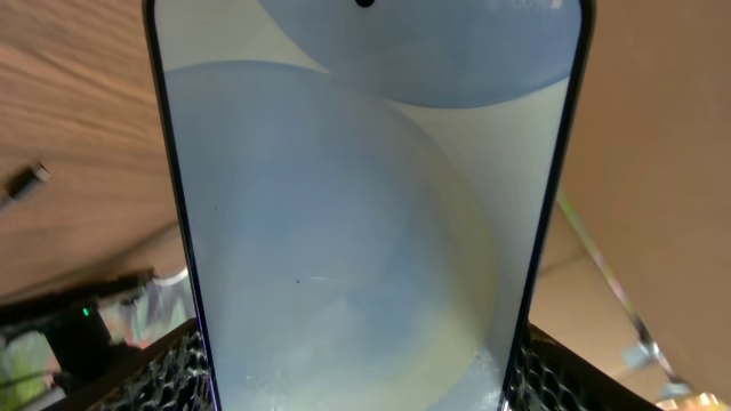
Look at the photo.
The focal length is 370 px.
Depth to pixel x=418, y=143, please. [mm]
Its depth is about 69 mm.

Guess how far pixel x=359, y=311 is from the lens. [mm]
That's 82 mm.

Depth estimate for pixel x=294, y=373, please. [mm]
88 mm or so.

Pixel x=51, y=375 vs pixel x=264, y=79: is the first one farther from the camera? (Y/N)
Y.

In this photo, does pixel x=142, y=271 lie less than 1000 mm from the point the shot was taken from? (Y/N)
Y.

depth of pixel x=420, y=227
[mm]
The depth is 74 mm.

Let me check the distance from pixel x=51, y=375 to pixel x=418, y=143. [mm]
About 679 mm, straight-line.

